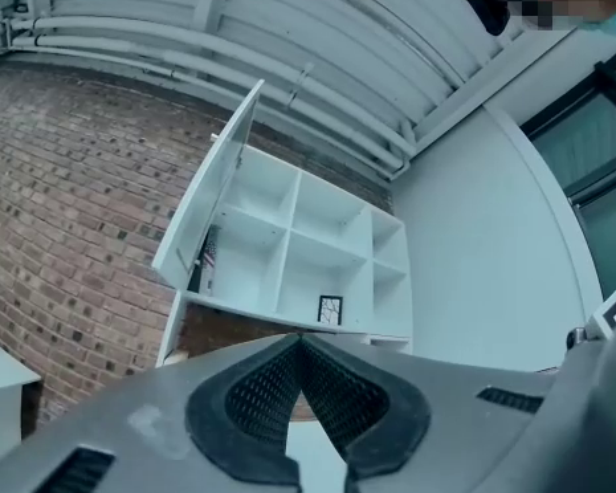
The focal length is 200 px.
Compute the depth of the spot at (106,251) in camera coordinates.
Its depth is about 602 mm.

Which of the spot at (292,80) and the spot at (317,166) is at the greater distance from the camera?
The spot at (317,166), I'd say.

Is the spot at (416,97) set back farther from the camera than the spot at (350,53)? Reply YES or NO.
YES

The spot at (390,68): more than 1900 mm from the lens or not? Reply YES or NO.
NO

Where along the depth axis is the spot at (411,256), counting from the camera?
1420 mm.

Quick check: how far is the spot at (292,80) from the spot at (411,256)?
Estimated: 1437 mm.

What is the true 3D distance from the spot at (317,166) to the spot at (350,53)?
878 mm

